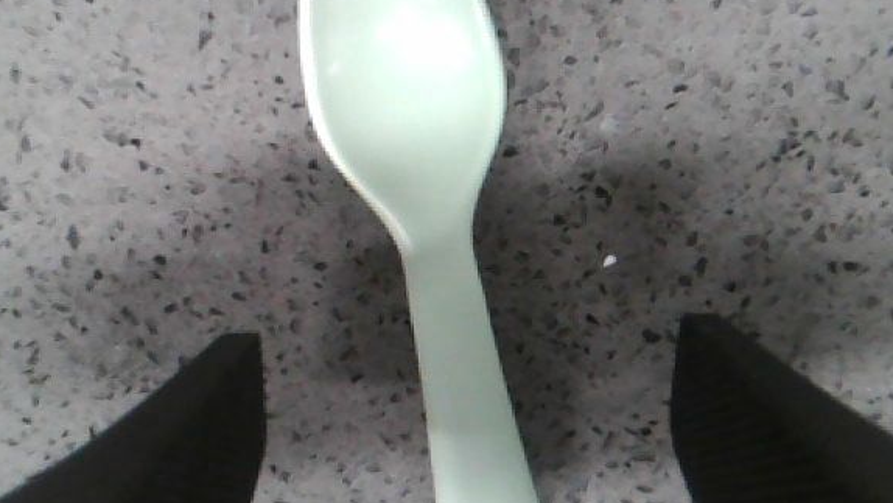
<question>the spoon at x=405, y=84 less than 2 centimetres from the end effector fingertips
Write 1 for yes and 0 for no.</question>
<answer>0</answer>
